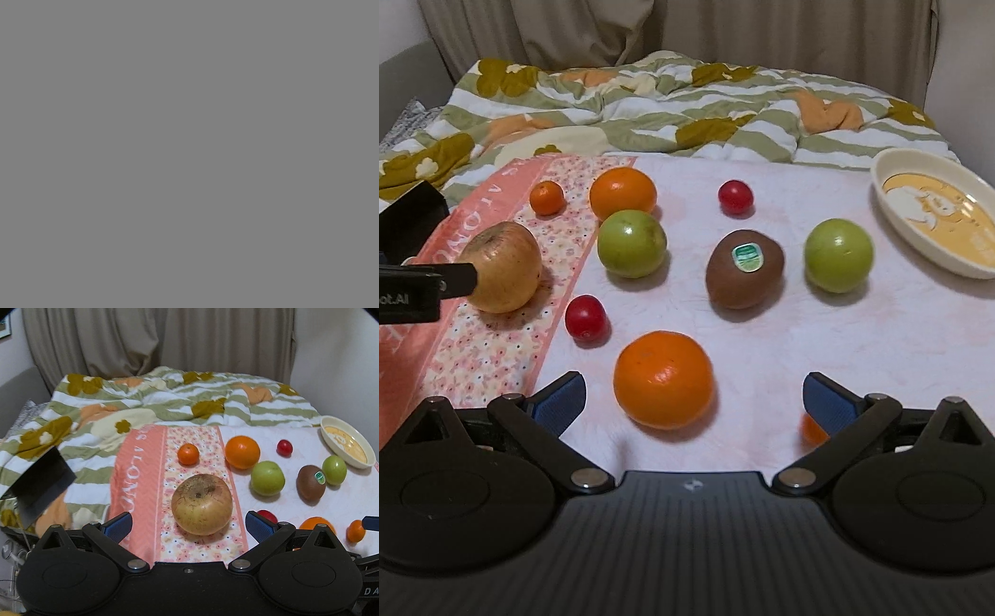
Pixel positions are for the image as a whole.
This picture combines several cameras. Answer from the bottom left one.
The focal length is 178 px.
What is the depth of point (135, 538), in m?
0.211
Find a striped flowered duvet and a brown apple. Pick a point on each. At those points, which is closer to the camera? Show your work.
Striped flowered duvet: pixel (165, 397), depth ≈ 81.9 cm
Brown apple: pixel (201, 504), depth ≈ 17.8 cm
Depths: 17.8 < 81.9
Closer to the camera: brown apple
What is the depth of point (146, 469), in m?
0.287
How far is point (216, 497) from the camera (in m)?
0.181
